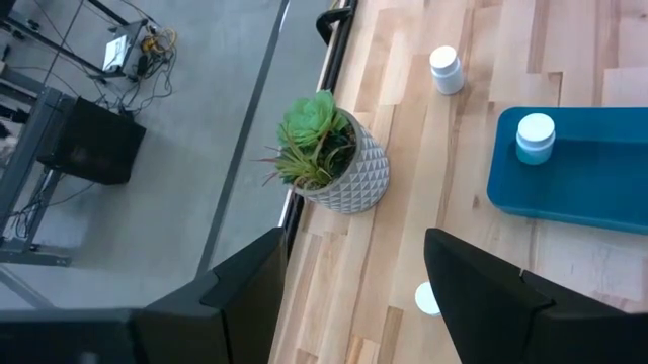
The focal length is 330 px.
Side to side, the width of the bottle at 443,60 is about 0.041 m.
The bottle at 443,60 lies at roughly 0.461 m from the camera.
